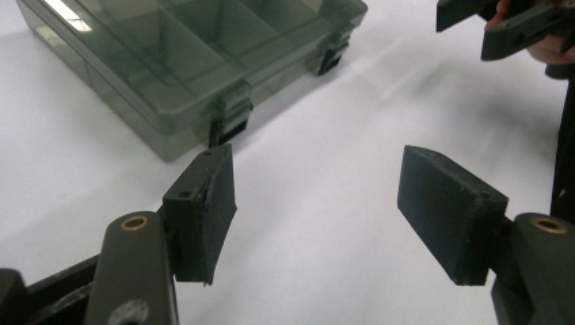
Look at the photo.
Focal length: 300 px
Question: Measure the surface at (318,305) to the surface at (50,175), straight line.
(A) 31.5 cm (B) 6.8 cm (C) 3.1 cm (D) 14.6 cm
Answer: (D) 14.6 cm

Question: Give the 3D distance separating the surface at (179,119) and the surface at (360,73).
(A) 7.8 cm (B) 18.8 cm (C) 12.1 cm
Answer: (B) 18.8 cm

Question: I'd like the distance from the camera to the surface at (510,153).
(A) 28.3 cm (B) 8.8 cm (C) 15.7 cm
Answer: (A) 28.3 cm

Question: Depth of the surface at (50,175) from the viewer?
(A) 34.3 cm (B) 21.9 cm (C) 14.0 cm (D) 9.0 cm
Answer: (C) 14.0 cm

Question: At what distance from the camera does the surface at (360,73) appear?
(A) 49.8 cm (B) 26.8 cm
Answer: (B) 26.8 cm

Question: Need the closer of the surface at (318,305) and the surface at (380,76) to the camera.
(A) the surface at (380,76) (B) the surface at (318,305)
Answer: (B) the surface at (318,305)

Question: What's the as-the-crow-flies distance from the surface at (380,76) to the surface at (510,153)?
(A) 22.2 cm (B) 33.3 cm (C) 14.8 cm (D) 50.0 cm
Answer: (C) 14.8 cm

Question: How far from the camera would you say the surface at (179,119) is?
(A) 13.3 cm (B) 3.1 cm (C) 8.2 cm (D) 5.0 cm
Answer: (A) 13.3 cm

